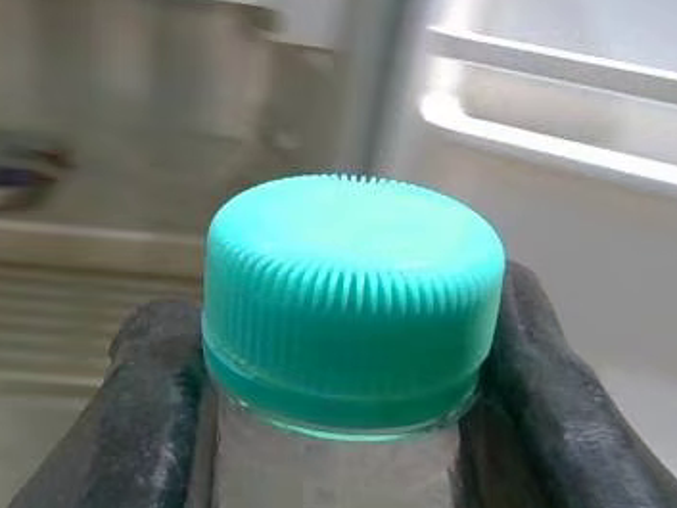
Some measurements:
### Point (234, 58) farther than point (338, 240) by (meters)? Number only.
0.800

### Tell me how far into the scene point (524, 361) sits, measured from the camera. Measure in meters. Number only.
0.074

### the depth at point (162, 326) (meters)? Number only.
0.080

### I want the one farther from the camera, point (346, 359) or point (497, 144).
point (497, 144)

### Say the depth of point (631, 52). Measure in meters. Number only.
0.450

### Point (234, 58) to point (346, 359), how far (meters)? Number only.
0.846

